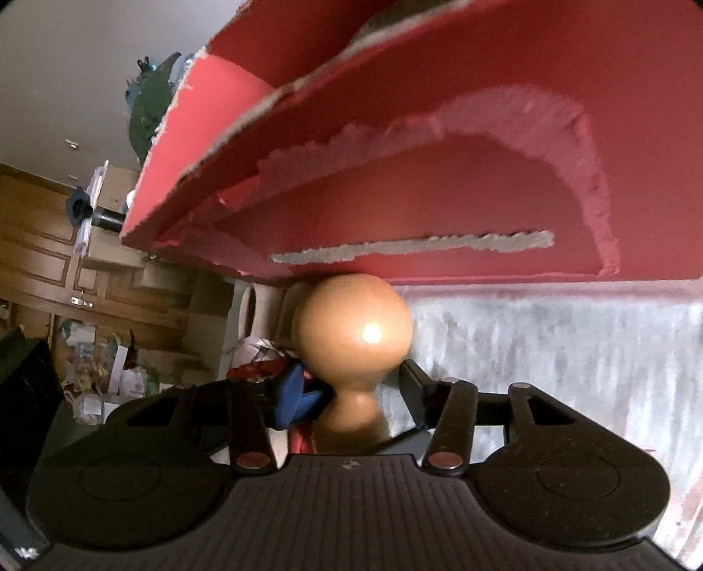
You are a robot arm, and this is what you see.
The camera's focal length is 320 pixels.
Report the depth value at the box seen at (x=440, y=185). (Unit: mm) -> 67 mm
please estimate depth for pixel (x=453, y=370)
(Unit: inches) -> 5.9 in
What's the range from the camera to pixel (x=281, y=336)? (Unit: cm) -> 19.3 cm
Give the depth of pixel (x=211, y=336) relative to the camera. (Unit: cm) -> 188.6 cm
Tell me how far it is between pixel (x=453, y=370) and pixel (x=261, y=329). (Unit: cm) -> 11.7 cm
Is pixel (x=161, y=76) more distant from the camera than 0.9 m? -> no
